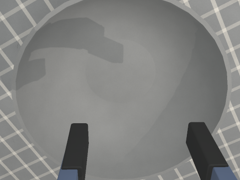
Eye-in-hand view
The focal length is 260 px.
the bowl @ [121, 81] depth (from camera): 0.243 meters
